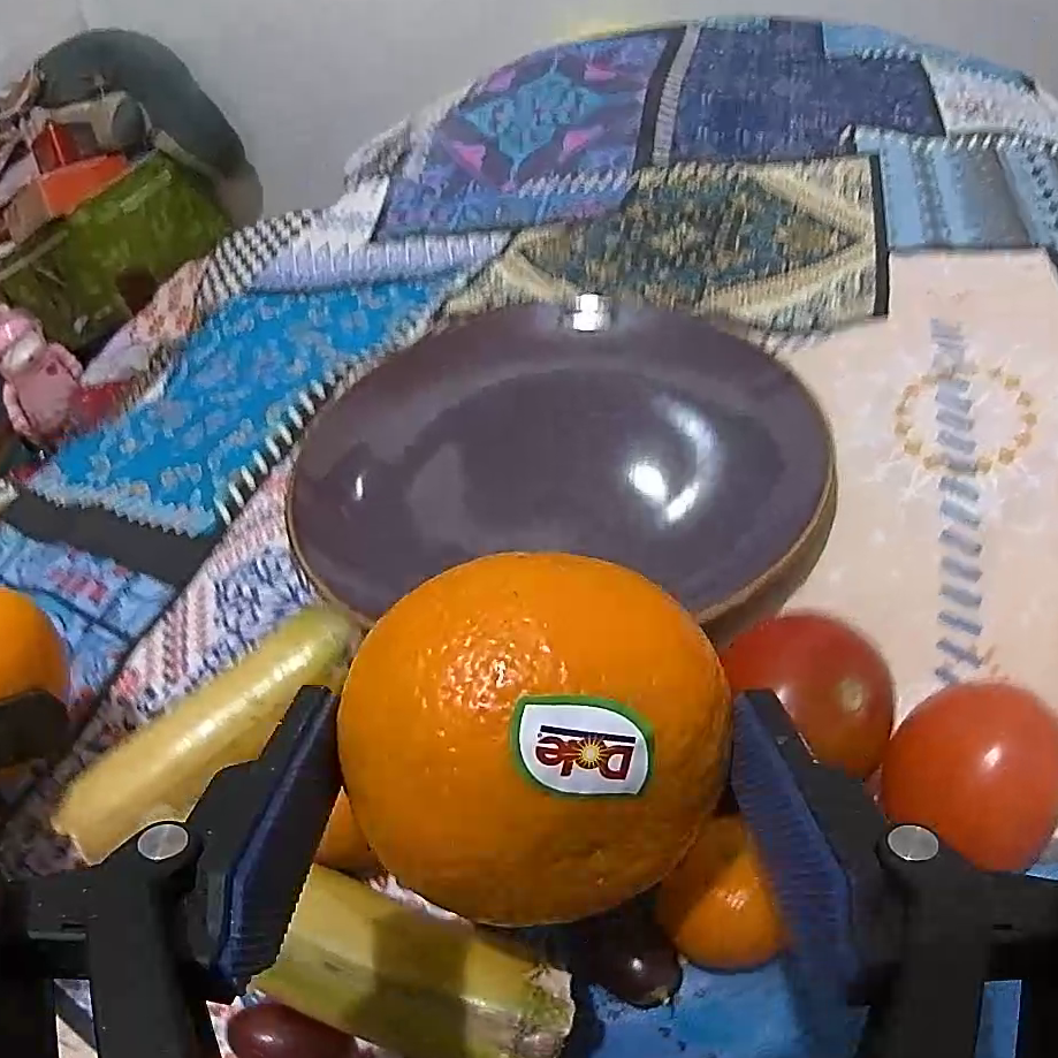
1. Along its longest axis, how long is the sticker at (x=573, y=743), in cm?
2.0 cm
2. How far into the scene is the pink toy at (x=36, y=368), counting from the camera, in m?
0.805 m
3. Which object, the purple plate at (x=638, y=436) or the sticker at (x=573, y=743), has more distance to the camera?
The purple plate
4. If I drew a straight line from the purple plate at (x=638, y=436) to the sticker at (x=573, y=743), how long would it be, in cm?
17.9 cm
